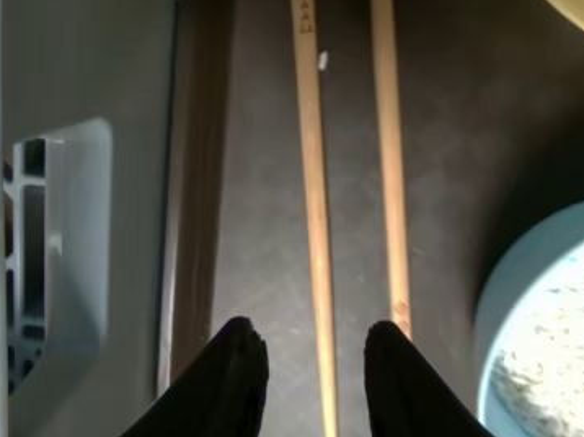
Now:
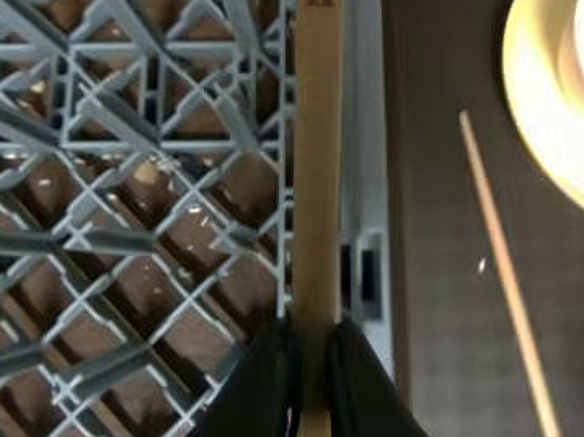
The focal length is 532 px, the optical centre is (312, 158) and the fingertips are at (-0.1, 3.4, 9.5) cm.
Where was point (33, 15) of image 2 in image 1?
out of view
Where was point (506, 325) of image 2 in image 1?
[369, 150]
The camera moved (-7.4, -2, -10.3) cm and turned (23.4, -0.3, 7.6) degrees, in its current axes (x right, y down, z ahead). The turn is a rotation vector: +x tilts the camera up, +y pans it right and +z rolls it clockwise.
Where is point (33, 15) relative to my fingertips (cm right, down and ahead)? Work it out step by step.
In image 1: out of view, so can't triangulate
Depth ≈ 25.3 cm
Right of the camera ≈ -13.4 cm
Down from the camera ≈ -6.9 cm
From the fingertips = (right, down, depth) − fingertips = (-13.4, -6.9, 25.3) − (-0.1, 3.4, 9.5) = (-13.3, -10.3, 15.8) cm
Between the fingers? no
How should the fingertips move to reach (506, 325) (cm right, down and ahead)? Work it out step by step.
In image 1: (369, 150)
Lens distortion: small
Without the rotation = (369, 150) rotated by (-23.4, 0.3, -7.6) degrees = (390, 369)
Parallax in x = 390 − 506 = -116 px
Pixels from centre = 390 − 312 = 78 px
Depth = (focal length × move right − pixels from centre × move ahead) / parallax = (532 × (-7.4) − 78 × (-10.3)) / (-116) = (-3936.8 − (-803.4)) / (-116) = -3133.4 / (-116) = 27.0 cm
Right of the camera = (x − centre x) × depth / focal length = (506 − 312) × 27.0 / 532 = 9.8 cm
Down from the camera = (y − centre y) × depth / focal length = (325 − 158) × 27.0 / 532 = 8.5 cm
From the fingertips = (right, down, depth) − fingertips = (9.8, 8.5, 27.0) − (-0.1, 3.4, 9.5) = (9.9, 5.1, 17.5) cm
Between the fingers? no
